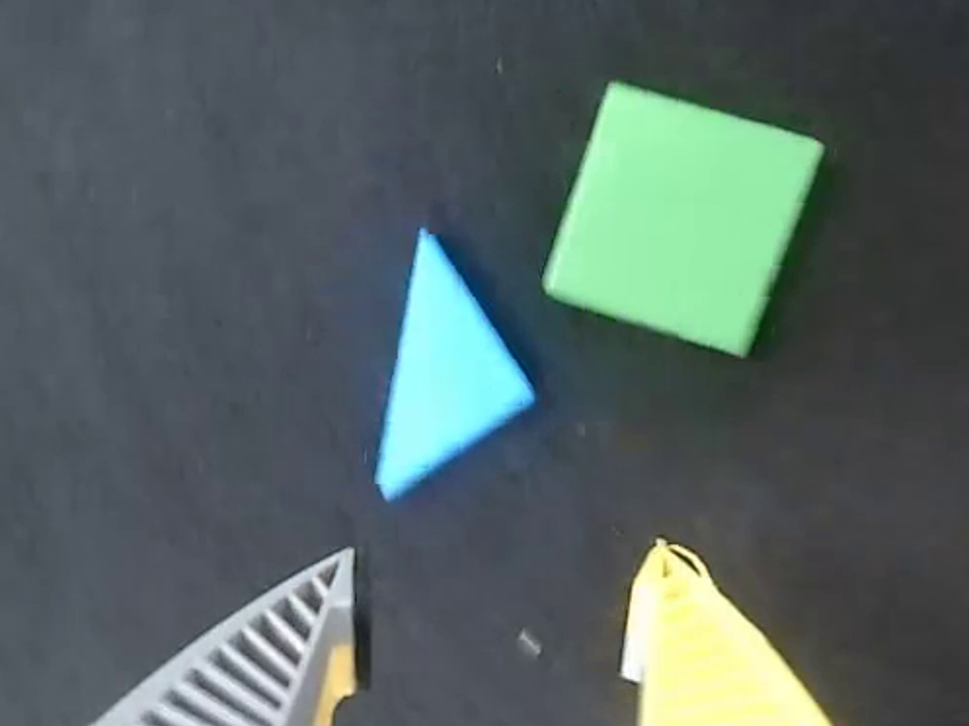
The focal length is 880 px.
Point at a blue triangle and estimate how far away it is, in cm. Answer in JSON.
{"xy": [457, 385], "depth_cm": 15.5}
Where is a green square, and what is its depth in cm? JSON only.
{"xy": [687, 200], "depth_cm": 14.0}
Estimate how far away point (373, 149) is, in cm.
15.8
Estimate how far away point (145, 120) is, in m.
0.17
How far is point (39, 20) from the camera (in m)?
0.17
